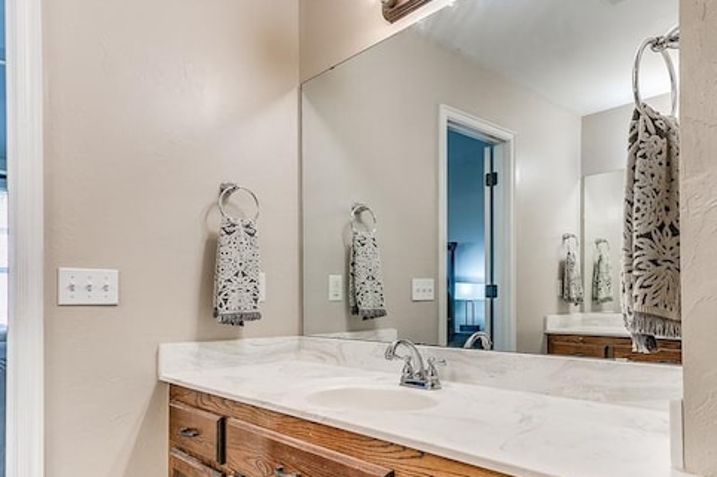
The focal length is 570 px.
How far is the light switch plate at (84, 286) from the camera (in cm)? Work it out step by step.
Endpoints: (57, 286), (119, 286)
True size ~ 19.0 cm
Apparent size = 119 - 57 = 62 px
Distance = focal length * true size / apparent size = 570 * 19.0 / 62 = 174.7 cm
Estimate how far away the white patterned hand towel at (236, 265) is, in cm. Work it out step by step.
Endpoints: (237, 219), (236, 326)
True size ~ 37.4 cm
Apparent size = sqrt((237 - 236)**2 + (326 - 219)**2) = 107 px
Distance = focal length * true size / apparent size = 570 * 37.4 / 107 = 199.2 cm
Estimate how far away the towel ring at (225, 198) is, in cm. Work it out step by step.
Endpoints: (217, 202), (259, 201)
True size ~ 15.5 cm
Apparent size = sqrt((259 - 217)**2 + (202 - 201)**2) = 42 px
Distance = focal length * true size / apparent size = 570 * 15.5 / 42 = 210.4 cm
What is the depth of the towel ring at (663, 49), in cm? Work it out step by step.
Endpoints: (676, 26), (674, 117)
True size ~ 20.5 cm
Apparent size = sqrt((676 - 674)**2 + (117 - 26)**2) = 91 px
Distance = focal length * true size / apparent size = 570 * 20.5 / 91 = 128.4 cm
